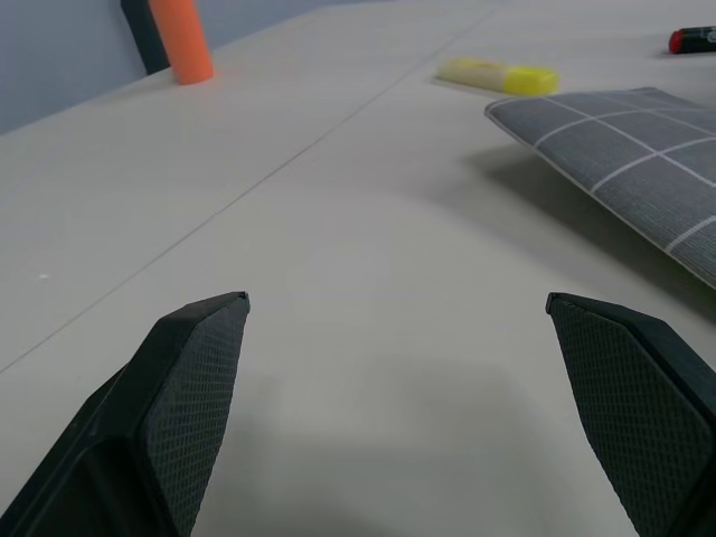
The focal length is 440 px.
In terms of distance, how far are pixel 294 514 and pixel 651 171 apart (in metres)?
0.176

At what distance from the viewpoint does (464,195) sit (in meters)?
0.239

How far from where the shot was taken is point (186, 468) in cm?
6.8

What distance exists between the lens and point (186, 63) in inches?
20.74

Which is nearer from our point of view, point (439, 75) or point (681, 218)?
point (681, 218)

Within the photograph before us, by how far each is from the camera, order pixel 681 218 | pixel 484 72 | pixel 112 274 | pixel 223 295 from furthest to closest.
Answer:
pixel 484 72
pixel 112 274
pixel 681 218
pixel 223 295

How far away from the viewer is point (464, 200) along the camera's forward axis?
0.235m

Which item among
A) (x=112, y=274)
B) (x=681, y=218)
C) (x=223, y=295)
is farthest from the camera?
(x=112, y=274)

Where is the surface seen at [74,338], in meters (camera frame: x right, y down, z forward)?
(-0.126, 0.031, 0.194)

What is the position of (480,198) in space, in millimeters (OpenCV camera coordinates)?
(65, -38, 235)

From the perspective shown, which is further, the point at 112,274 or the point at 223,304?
the point at 112,274

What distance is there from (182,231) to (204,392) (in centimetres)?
19.6

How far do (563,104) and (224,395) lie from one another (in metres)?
0.222

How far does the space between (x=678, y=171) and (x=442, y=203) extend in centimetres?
10.4

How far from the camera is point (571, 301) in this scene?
0.093 metres

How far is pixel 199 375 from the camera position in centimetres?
7.4

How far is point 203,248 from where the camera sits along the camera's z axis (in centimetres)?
23.5

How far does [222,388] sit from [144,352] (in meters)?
0.021

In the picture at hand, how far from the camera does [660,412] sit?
0.214ft

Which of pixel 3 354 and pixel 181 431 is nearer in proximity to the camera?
pixel 181 431

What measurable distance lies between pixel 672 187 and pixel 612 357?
0.395 feet

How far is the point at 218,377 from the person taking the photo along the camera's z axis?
8.5 cm

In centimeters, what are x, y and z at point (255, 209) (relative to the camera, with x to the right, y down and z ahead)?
(-6.0, -3.5, 26.0)
